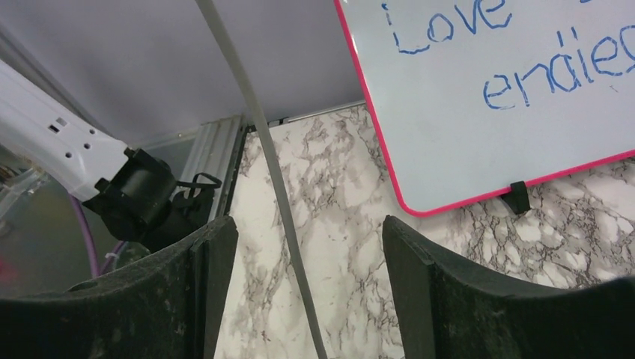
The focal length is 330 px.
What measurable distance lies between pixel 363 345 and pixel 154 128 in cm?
59.2

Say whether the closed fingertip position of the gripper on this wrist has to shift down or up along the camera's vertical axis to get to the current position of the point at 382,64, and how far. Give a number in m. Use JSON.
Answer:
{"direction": "up", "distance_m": 0.144}

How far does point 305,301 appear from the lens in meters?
0.340

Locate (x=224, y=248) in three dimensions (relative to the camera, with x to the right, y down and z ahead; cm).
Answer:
(-3.8, 2.7, 12.8)

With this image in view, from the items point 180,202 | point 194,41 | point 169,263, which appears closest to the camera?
point 169,263

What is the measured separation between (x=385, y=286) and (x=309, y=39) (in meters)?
0.410

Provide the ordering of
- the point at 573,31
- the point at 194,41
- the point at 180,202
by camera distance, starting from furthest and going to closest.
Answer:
the point at 194,41, the point at 180,202, the point at 573,31

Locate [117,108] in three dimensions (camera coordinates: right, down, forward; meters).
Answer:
(-0.398, -0.145, 0.633)

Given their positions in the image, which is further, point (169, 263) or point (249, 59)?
point (249, 59)

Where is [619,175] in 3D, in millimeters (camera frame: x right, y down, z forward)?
(321, -7, 343)

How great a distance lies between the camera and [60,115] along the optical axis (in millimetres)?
312

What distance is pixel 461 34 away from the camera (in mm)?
335

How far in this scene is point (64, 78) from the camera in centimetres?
58.7

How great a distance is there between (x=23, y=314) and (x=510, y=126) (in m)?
0.385

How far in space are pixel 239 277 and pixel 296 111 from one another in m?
0.357

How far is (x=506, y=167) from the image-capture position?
33.9cm

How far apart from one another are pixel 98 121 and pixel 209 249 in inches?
27.35

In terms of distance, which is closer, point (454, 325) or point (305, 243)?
point (454, 325)

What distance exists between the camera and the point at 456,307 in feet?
0.219

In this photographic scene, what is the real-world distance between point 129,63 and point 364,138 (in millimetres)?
434

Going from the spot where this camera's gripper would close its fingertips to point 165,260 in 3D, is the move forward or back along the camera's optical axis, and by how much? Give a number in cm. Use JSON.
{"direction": "back", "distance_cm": 5.7}

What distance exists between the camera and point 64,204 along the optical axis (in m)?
0.611

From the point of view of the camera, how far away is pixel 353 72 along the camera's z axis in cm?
58.2

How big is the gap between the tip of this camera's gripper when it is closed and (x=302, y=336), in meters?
0.224

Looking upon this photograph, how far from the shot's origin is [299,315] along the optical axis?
341mm

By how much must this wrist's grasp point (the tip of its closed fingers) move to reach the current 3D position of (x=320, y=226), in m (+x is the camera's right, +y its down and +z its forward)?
(0.006, 0.039, 0.262)

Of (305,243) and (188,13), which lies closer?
(305,243)
